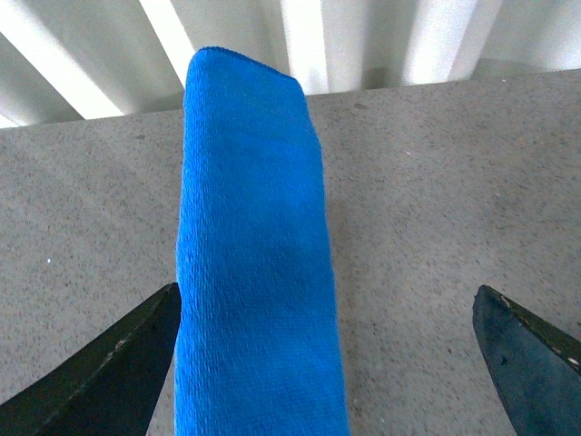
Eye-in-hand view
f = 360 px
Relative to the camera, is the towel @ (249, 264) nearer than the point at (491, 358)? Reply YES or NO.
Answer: NO
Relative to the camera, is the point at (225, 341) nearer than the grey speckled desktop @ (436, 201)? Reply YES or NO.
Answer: YES
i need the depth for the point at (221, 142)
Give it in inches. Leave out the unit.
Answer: 8.9
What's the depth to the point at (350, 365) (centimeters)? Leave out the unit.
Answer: 30.6
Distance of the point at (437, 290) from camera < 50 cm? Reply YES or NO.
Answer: YES
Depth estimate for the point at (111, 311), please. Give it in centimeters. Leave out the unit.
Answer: 35.9
